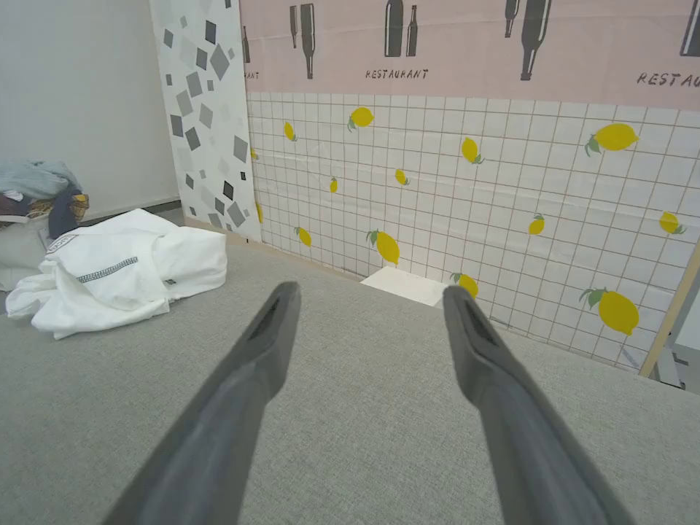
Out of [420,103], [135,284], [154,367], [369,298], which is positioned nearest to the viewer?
[154,367]

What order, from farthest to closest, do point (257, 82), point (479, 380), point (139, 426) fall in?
point (257, 82)
point (139, 426)
point (479, 380)

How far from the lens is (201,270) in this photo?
1.539 feet

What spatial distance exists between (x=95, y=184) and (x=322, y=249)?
125.3cm

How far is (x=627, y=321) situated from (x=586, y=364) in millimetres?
512

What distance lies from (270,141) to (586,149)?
35.94 inches

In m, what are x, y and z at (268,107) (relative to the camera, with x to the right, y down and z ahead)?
(-0.261, -0.499, 1.147)

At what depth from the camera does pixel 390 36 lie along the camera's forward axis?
0.848m

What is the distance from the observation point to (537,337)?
87.9 cm

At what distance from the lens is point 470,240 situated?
0.902m

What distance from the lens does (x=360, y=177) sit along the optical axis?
1.036 m

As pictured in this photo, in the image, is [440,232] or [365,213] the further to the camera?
[365,213]

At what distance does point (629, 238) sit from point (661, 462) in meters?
0.587

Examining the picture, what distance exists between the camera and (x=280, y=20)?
3.312 feet

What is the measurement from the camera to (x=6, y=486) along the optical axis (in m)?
0.248

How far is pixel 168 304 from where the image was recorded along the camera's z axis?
0.436m

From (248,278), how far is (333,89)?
688 mm

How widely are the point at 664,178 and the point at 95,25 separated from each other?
2.075 m

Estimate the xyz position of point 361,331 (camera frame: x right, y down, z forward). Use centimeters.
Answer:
(1.3, 7.9, 40.6)

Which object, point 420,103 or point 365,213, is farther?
point 365,213

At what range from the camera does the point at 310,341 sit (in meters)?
0.384

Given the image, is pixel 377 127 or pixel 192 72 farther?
pixel 192 72

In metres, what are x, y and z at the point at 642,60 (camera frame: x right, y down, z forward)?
(0.520, -0.360, 0.600)
